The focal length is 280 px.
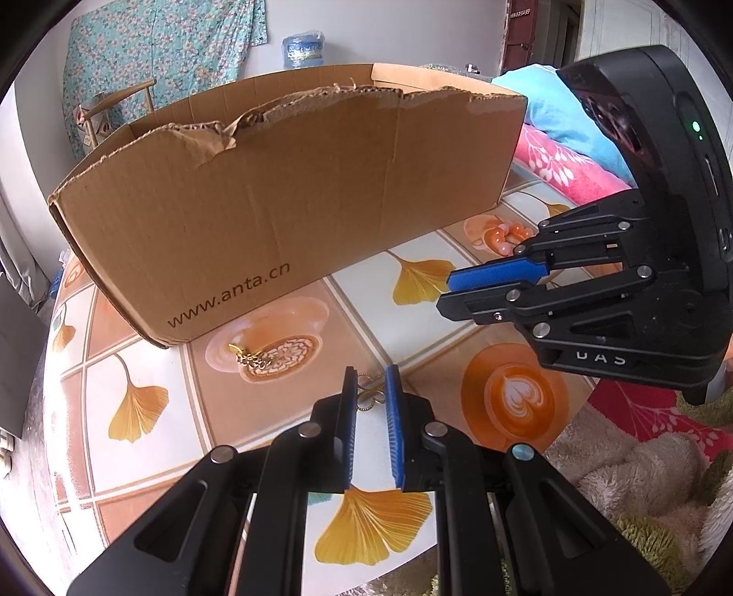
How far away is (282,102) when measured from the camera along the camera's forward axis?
0.279ft

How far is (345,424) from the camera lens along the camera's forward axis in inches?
3.24

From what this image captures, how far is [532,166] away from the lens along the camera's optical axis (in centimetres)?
34.1

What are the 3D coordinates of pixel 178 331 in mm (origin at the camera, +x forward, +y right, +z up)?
(135, -107, -13)

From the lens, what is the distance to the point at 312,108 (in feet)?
0.303

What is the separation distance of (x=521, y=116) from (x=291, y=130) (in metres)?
0.184

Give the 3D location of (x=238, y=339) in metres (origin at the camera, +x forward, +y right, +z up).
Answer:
(0.148, -0.073, -0.017)

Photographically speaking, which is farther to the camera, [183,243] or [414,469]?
[183,243]

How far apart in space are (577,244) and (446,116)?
0.327 ft

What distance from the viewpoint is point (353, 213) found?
0.152m

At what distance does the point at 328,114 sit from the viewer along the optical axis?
9.9 cm

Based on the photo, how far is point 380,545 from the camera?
8.7cm

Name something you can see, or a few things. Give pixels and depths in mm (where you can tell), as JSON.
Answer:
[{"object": "tablecloth", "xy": [137, 458]}, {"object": "fluffy rug", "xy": [642, 481]}, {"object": "thin bronze chain", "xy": [370, 395]}, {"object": "large torn cardboard box", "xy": [284, 201], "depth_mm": 121}]

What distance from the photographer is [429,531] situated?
0.091 meters

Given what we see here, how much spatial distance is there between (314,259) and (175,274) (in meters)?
0.079

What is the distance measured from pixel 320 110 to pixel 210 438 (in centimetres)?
15.7

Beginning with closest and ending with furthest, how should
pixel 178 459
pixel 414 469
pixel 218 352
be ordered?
pixel 414 469
pixel 178 459
pixel 218 352

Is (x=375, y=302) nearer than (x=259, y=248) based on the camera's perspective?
No
